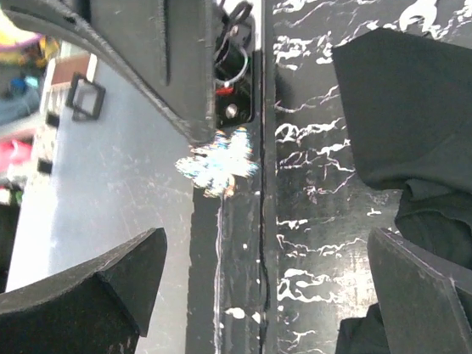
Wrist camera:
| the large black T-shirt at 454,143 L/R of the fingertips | Right. |
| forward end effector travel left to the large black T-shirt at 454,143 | 22.1 centimeters. |
